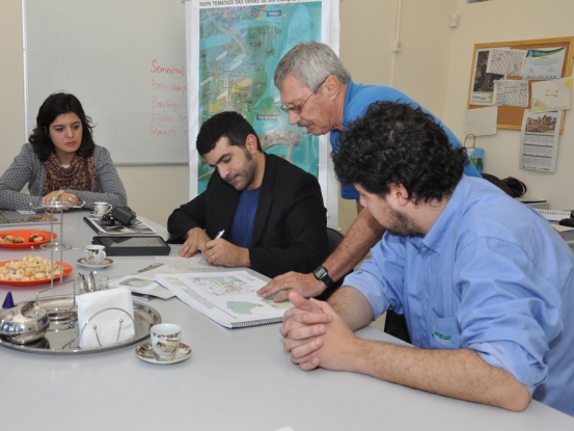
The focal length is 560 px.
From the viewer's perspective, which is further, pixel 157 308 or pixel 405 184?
pixel 157 308

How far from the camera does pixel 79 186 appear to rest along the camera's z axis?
3.02m

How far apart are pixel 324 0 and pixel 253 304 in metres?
2.59

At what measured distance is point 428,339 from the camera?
133cm

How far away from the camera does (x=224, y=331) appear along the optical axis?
4.27 ft

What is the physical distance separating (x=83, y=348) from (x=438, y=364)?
696 millimetres

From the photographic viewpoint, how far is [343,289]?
147 centimetres

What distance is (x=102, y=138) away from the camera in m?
3.73

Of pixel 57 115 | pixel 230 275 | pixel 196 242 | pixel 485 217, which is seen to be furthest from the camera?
pixel 57 115

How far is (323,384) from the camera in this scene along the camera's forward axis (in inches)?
41.7

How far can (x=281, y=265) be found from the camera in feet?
6.57

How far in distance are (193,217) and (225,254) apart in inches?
27.2

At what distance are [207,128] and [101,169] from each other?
1.09 m

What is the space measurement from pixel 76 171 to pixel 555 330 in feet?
8.45

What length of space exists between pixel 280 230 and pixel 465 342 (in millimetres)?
1241

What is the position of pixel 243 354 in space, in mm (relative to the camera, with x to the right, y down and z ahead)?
(-91, 292, 1179)

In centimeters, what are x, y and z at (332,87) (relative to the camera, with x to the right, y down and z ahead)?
(17, -47, 206)

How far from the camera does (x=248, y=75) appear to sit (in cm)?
361

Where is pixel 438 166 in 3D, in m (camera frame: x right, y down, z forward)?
(0.31, -0.10, 1.18)

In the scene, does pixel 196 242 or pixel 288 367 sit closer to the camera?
pixel 288 367

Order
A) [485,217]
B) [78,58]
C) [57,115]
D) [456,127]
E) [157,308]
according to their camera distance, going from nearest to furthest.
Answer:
[485,217]
[157,308]
[57,115]
[78,58]
[456,127]

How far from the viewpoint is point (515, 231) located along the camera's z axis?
1.08 metres

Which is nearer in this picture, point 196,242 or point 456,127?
point 196,242
